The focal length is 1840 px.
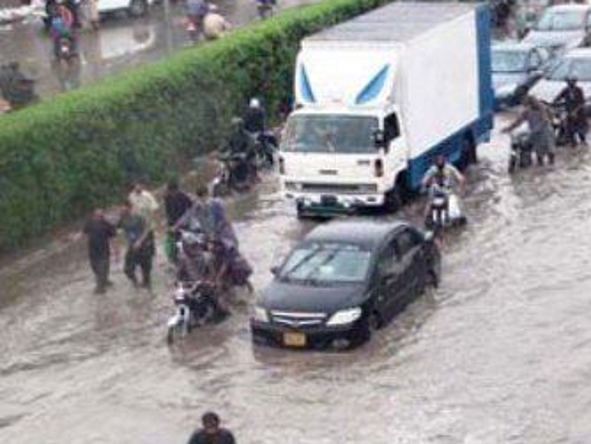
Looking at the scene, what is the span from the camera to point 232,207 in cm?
3108

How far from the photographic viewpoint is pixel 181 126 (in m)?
33.7

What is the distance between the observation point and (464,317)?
23.6m

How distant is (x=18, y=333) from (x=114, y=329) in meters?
1.32

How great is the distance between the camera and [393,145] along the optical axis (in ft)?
94.0

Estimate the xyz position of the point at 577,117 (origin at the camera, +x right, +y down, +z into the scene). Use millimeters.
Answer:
(5166, -1923, 33593)

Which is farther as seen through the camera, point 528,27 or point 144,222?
point 528,27

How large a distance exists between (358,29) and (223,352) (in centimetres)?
916

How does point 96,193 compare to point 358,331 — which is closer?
point 358,331

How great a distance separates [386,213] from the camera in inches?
1134

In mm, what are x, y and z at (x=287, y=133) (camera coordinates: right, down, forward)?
(-118, -1372, 28831)

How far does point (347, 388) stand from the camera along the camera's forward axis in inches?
831

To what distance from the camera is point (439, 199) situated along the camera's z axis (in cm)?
2767

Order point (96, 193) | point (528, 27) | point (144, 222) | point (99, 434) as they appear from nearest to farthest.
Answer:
1. point (99, 434)
2. point (144, 222)
3. point (96, 193)
4. point (528, 27)

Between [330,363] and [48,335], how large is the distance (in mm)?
4375

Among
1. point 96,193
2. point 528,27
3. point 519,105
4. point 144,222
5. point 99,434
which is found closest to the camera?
point 99,434

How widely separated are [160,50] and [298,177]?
62.9 ft

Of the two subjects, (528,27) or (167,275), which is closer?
(167,275)

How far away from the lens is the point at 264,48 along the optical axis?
121ft

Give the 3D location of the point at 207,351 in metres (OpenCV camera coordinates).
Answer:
(-1.09, 1.60, 22.97)

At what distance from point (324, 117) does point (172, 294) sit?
4.52 m

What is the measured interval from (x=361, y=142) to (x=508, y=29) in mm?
21416

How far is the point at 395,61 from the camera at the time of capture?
28751mm
